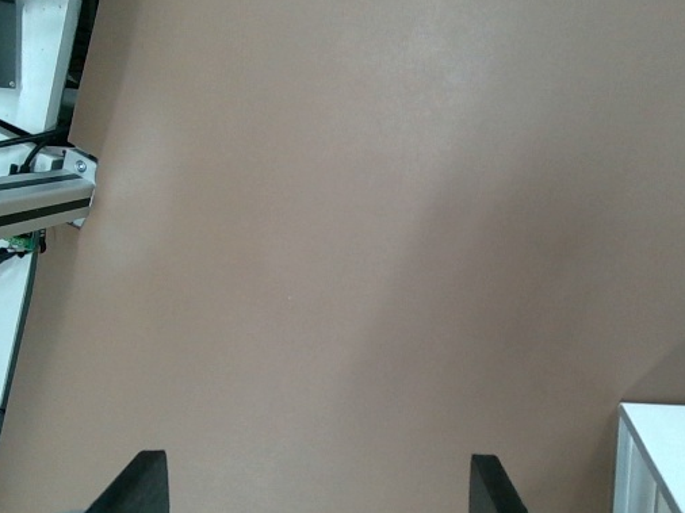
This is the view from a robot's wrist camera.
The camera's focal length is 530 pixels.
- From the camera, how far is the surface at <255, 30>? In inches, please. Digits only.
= 18.5
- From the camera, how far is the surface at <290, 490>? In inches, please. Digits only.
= 23.1
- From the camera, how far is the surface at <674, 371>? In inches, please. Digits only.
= 18.1
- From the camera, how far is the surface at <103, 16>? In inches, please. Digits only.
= 19.6
